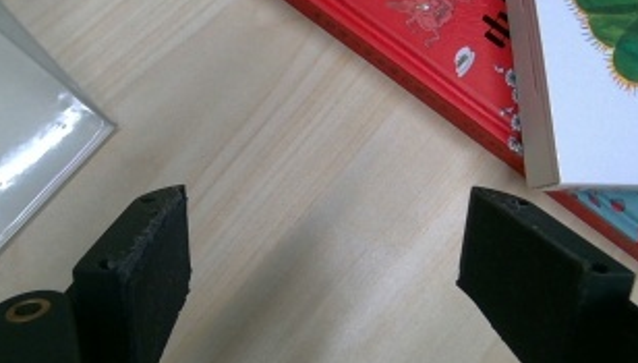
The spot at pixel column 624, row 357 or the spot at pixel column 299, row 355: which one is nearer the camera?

The spot at pixel column 624, row 357.

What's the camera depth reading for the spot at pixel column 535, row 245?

3.2 inches.

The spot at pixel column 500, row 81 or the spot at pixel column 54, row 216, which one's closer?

The spot at pixel column 54, row 216.

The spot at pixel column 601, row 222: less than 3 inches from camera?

No.

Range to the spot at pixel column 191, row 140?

6.1 inches.

